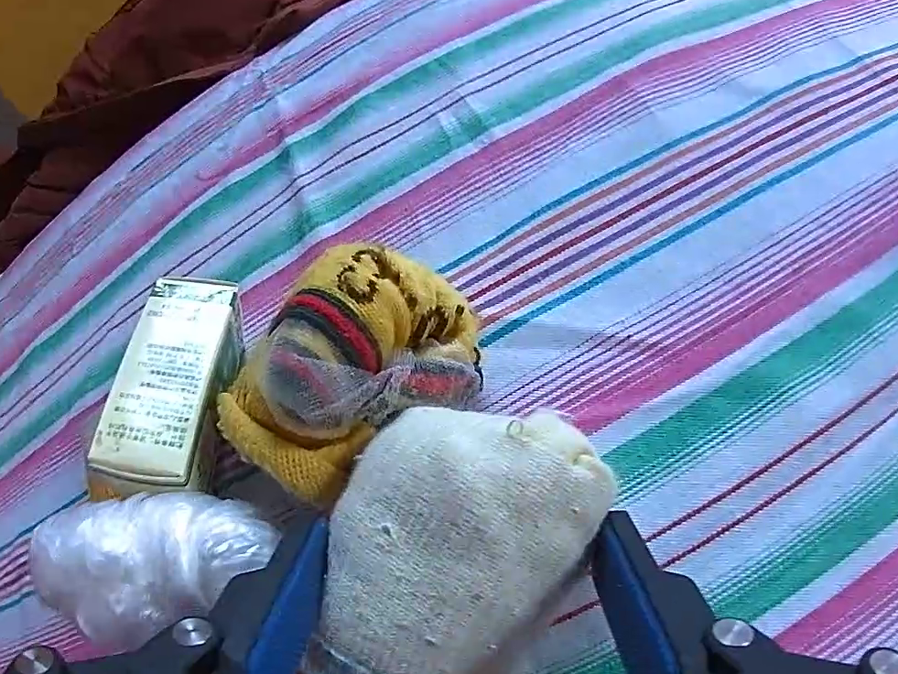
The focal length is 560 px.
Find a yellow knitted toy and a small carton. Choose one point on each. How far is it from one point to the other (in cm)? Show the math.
Yellow knitted toy: at (373, 332), depth ≈ 12.8 cm
Small carton: at (154, 436), depth ≈ 14.1 cm
Offset in the image plane ≈ 7.1 cm
Depth offset = 14.1 - 12.8 = 1.3 cm
Distance = sqrt(offset in the image plane^2 + depth offset^2) = sqrt(7.1^2 + 1.3^2) = 7.2 cm
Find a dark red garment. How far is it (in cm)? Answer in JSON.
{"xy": [210, 10], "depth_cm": 32.9}
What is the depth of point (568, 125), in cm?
18.8
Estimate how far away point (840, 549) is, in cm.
11.3
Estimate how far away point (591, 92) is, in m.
0.190
